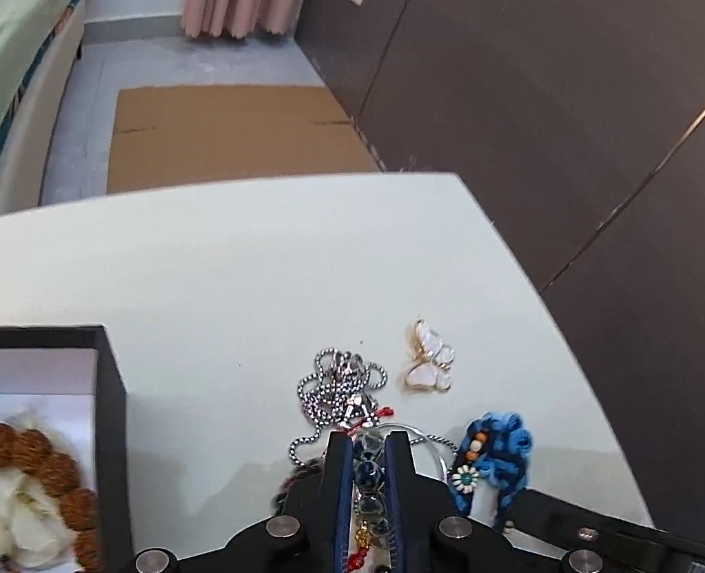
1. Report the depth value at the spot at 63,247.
20.7 centimetres
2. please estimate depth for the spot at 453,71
81.6 centimetres
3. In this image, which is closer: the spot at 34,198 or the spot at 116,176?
the spot at 34,198
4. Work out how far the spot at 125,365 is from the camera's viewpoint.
18.2 centimetres
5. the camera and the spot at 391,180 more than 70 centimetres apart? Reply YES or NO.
NO
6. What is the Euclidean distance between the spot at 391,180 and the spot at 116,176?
79.4 centimetres
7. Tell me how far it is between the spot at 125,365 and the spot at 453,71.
87.2 centimetres
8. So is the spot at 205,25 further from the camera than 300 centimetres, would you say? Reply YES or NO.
NO
